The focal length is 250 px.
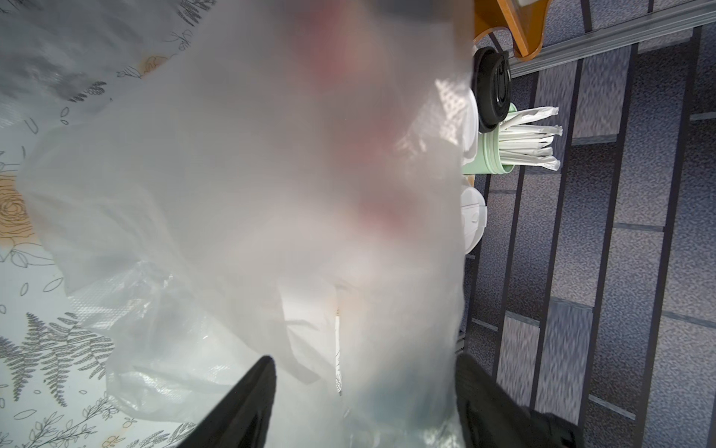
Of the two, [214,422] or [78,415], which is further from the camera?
[78,415]

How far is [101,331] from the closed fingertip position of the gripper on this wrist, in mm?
253

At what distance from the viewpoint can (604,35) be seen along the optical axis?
0.56m

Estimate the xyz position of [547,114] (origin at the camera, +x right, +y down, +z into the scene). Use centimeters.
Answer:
(30.0, -16.4, 40.5)

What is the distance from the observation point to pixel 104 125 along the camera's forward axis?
20.2 centimetres

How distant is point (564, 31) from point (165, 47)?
0.80m

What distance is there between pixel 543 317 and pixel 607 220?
0.25 metres

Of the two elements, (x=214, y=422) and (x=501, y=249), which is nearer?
(x=214, y=422)

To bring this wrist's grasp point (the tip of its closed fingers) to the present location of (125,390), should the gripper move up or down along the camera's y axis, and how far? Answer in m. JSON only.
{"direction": "down", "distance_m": 0.092}

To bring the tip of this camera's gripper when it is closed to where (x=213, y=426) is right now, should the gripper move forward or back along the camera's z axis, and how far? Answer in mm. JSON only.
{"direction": "back", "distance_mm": 33}

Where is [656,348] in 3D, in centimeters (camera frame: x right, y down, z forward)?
(57.5, 23.0, 48.8)

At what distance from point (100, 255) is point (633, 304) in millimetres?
843

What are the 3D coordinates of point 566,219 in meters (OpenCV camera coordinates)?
(0.491, -0.007, 0.602)

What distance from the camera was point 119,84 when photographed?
207mm

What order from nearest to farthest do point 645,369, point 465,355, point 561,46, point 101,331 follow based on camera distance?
1. point 465,355
2. point 101,331
3. point 645,369
4. point 561,46

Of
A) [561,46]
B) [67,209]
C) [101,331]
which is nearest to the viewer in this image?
[67,209]

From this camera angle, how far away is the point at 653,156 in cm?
50.9

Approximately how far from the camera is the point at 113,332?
217 mm

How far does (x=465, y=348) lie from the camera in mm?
746

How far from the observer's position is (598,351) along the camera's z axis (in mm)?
546

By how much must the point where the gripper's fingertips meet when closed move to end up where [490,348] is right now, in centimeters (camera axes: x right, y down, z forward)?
(35.8, 27.6, 60.4)

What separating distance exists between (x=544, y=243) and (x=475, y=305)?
0.24 metres

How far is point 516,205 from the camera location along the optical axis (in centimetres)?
68.3

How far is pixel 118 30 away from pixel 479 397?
1.079ft

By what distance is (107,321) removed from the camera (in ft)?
0.70

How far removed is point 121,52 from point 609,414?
3.071ft
